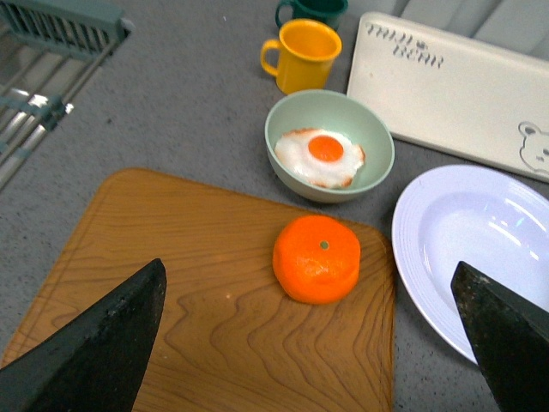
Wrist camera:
Does the right half of the photo contain more or less of the plate at x=472, y=215 than the left half?
A) less B) more
Answer: B
Turning the camera which way, right or left, would fail to move the plate at x=472, y=215 toward the centre of the frame?
A) left B) right
Answer: A
